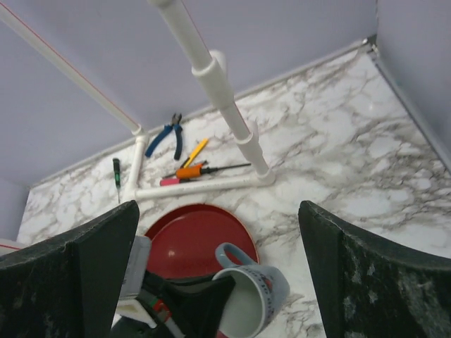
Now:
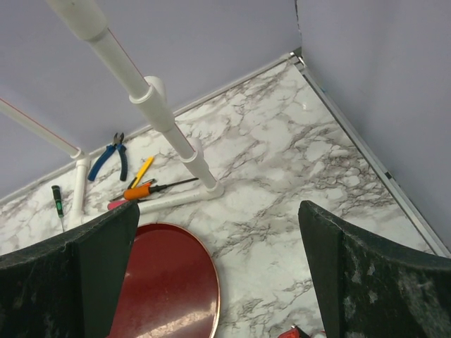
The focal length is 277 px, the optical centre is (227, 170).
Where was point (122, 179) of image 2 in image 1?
[175, 158]
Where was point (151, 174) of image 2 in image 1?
[204, 156]
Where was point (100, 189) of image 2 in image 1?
[155, 166]
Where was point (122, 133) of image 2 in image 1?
[180, 114]
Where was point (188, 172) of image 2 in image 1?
[241, 157]
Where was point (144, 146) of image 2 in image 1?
[199, 128]
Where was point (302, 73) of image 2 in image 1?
[375, 63]
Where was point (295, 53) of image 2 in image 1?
[369, 40]
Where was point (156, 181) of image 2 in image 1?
[207, 163]
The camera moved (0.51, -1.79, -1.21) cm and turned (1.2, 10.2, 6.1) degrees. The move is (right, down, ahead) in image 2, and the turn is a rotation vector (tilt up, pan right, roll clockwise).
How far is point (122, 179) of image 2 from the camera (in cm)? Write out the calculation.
Same point in image 1: (175, 158)
Lens distortion: small
Corrected for the turn = (175, 158) rotated by (-1.2, -10.2, -6.1) degrees = (121, 172)
Disparity in y = 172 - 179 = -7 px, too small to triangulate
Estimated depth ≈ 70.1 cm
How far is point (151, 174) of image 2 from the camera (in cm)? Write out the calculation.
Same point in image 1: (204, 156)
Lens distortion: small
Corrected for the turn = (204, 156) rotated by (-1.2, -10.2, -6.1) degrees = (152, 167)
Disparity in y = 167 - 174 = -7 px, too small to triangulate
Estimated depth ≈ 68.9 cm
